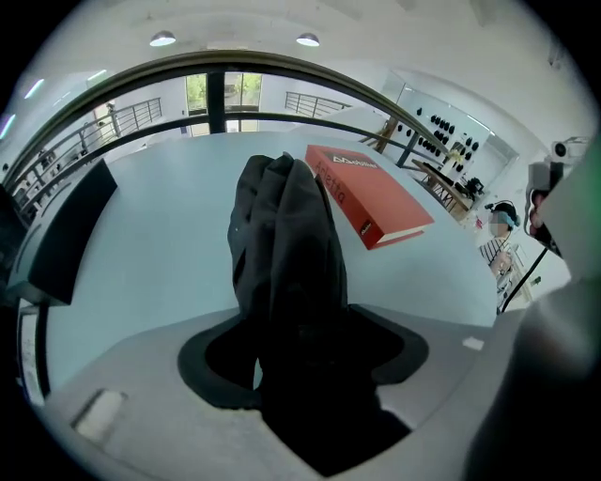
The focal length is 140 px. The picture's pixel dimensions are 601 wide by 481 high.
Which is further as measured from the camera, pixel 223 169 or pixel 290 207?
pixel 223 169

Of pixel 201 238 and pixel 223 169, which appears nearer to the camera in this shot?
pixel 201 238

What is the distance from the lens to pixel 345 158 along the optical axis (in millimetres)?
267

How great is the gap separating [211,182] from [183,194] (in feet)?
0.156

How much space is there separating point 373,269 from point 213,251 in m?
0.185

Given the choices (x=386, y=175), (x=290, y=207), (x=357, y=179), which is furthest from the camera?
(x=386, y=175)

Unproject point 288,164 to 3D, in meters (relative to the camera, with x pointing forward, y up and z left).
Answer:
(0.110, 0.061, 0.012)

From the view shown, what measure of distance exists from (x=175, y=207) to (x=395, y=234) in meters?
0.301

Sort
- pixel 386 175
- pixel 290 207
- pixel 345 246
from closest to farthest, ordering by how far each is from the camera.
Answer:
pixel 290 207
pixel 345 246
pixel 386 175

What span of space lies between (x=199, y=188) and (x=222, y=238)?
0.358 feet

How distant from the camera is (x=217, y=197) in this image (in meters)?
0.177

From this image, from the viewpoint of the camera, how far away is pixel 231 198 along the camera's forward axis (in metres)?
0.182

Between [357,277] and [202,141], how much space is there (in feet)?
1.560

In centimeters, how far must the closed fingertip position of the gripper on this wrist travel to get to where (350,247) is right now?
9.5

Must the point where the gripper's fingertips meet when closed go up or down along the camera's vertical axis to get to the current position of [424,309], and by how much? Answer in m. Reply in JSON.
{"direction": "down", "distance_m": 0.043}

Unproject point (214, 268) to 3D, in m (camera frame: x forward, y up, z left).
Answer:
(0.122, -0.029, 0.085)

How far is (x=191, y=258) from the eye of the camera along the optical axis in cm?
12.1

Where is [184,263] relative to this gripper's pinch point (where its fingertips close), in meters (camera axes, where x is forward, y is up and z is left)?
(0.006, 0.028, 0.126)

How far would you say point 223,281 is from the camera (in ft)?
0.386

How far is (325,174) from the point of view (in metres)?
0.238

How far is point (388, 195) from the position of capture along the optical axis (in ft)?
0.702

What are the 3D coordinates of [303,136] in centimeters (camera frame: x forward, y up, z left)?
(43.4, 35.5, -0.4)

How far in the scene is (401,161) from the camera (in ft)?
3.533

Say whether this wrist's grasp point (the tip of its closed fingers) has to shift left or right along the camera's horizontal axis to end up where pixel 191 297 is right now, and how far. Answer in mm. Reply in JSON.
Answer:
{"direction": "left", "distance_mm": 107}

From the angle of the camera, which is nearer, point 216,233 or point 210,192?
point 216,233

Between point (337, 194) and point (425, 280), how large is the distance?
19.4cm

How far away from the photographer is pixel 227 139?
12.44 inches
